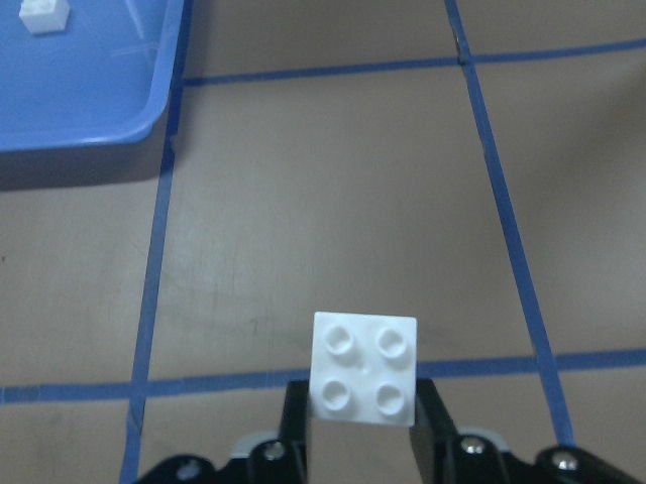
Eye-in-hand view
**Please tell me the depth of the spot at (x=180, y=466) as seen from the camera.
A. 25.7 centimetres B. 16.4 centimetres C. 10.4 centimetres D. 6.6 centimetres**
C

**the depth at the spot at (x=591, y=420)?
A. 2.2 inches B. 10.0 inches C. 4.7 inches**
B

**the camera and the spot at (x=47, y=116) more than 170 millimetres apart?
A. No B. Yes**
B

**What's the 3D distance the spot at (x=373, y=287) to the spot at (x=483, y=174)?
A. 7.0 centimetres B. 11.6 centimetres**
B

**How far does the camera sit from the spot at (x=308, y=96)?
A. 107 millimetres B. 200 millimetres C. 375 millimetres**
C

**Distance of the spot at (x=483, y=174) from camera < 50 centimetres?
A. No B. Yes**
B

